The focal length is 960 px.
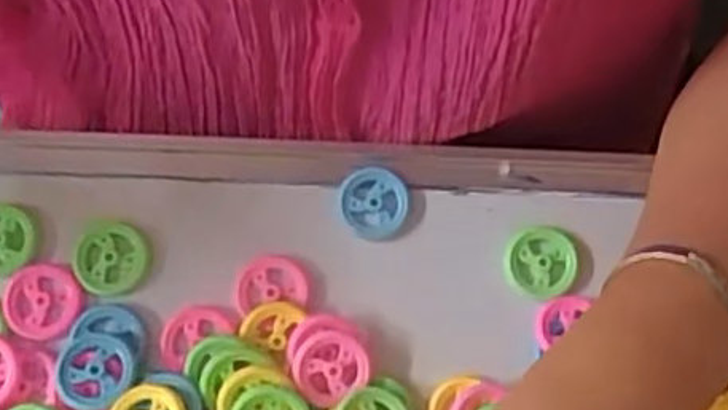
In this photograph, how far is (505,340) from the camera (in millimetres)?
383

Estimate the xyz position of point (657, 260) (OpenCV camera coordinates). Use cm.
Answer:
(9.3, 1.8, 29.8)

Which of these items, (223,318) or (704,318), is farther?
(223,318)

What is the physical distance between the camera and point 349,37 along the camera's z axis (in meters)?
0.364

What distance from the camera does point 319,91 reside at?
15.31 inches

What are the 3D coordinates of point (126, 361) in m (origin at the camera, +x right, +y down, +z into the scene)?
(-0.089, 0.059, 0.368)

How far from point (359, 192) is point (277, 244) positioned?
39 mm

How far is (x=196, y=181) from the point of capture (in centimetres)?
40.1

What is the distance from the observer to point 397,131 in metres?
0.393

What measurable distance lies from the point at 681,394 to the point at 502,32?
0.139m

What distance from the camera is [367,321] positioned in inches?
15.00

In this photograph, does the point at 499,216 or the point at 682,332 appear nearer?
the point at 682,332

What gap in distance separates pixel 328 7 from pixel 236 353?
0.134 meters

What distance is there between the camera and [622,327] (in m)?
0.288

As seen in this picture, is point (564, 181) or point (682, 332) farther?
point (564, 181)

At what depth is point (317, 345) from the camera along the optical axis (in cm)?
36.9

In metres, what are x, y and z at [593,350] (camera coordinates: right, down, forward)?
(0.069, 0.044, 0.285)

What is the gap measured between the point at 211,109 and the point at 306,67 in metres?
0.055

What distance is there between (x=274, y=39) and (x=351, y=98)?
0.127 feet

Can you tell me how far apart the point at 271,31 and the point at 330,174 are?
0.065 meters

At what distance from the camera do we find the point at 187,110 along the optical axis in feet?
1.374
